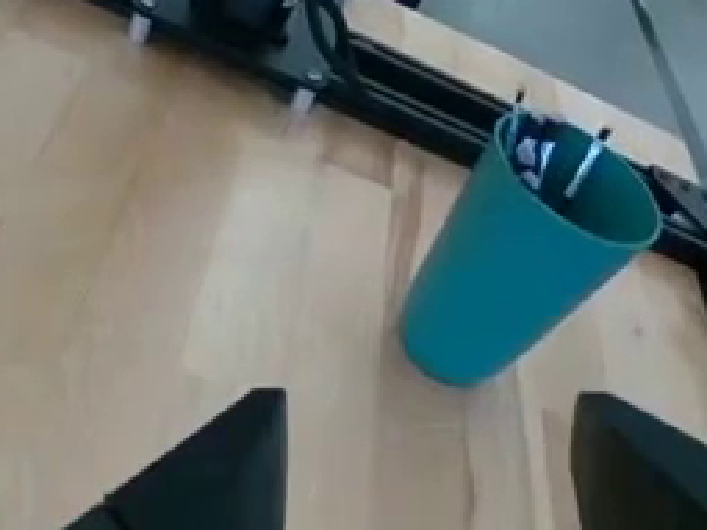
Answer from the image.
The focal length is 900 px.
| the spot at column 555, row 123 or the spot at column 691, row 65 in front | the spot at column 555, row 123 |
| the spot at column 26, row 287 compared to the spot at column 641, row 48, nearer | the spot at column 26, row 287 |
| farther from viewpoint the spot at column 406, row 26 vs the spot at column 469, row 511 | the spot at column 406, row 26 |
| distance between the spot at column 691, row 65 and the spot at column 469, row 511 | 353.9 centimeters |
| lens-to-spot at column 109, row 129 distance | 47.5 centimeters |
